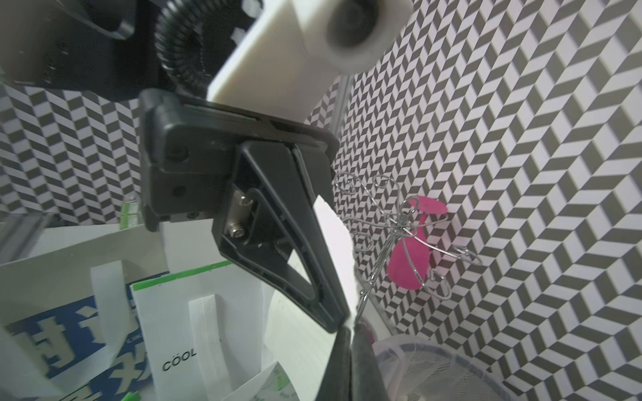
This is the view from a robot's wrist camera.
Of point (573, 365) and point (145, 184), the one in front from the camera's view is point (145, 184).
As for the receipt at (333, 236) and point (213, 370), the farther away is point (213, 370).
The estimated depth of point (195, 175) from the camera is 4.1 in.
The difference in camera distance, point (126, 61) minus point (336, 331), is 1.6 in.
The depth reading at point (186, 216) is 4.6 in.
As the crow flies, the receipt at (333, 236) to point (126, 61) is 6.4 in.
